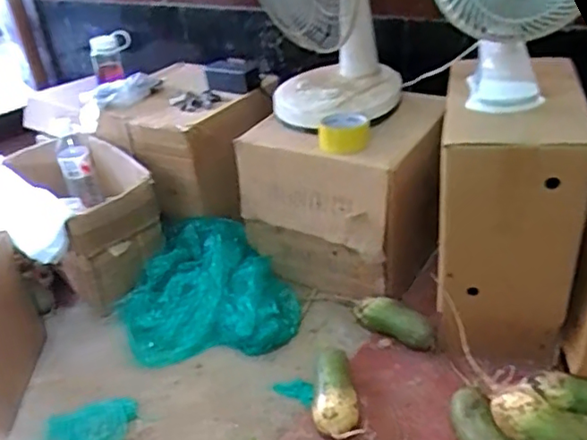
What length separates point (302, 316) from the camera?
106.0 centimetres

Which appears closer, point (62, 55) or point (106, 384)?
point (106, 384)

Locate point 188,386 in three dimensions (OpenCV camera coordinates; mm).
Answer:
(-171, 272, 949)

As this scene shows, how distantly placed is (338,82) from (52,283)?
66.9 cm

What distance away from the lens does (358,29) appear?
1.000 metres

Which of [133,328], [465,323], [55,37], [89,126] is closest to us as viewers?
[465,323]

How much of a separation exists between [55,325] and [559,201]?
878 millimetres

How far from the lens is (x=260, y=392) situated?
3.076 feet

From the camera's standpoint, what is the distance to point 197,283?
106.1 cm

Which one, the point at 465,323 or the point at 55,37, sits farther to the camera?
the point at 55,37

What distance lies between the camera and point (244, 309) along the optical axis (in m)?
1.001

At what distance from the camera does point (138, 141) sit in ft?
3.726

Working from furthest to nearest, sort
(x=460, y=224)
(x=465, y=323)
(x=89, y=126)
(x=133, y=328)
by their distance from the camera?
(x=89, y=126), (x=133, y=328), (x=465, y=323), (x=460, y=224)

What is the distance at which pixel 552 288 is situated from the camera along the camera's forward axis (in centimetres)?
84.9

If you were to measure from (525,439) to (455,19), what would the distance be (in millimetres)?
527

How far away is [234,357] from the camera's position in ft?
3.257

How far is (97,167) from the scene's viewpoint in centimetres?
121.2

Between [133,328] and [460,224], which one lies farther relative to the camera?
[133,328]

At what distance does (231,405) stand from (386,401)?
24.2cm

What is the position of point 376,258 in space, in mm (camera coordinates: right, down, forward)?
(133, 62, 960)

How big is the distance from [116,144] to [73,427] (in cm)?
54.2

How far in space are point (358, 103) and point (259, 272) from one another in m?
0.346

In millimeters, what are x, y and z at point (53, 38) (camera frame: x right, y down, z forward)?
(-629, -473, 1565)
